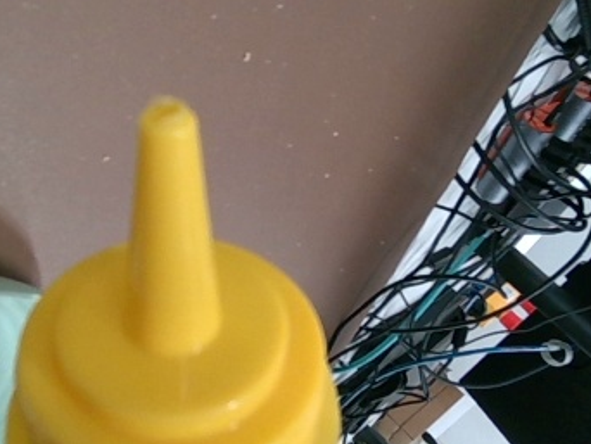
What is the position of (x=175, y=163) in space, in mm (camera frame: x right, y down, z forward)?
(-15, -7, 84)

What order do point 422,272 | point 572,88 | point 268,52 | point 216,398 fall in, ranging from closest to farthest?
1. point 216,398
2. point 268,52
3. point 572,88
4. point 422,272

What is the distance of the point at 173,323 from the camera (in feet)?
0.29

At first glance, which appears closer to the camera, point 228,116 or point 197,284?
point 197,284

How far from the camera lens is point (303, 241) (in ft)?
1.39

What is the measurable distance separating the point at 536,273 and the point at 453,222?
0.18 meters

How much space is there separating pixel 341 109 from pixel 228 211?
7.3 cm

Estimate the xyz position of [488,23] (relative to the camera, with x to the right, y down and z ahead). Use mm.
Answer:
(105, -109, 383)

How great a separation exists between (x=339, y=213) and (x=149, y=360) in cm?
35.0

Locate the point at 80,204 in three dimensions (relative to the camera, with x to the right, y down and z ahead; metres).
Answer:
(-0.076, -0.006, 0.231)

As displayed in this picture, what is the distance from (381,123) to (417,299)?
490mm

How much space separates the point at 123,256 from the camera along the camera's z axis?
0.10 m

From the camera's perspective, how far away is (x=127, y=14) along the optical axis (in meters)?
0.19

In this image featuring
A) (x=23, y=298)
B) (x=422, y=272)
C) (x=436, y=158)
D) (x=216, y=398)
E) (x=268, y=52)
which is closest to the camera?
(x=216, y=398)

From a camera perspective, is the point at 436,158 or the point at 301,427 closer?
the point at 301,427

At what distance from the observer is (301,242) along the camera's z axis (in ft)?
1.39

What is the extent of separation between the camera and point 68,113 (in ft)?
0.64

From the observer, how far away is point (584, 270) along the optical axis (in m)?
0.81

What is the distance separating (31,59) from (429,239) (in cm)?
54.7

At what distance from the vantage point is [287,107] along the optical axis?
0.29 metres

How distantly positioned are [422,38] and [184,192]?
0.28 m

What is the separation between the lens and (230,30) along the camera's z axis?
0.738 feet
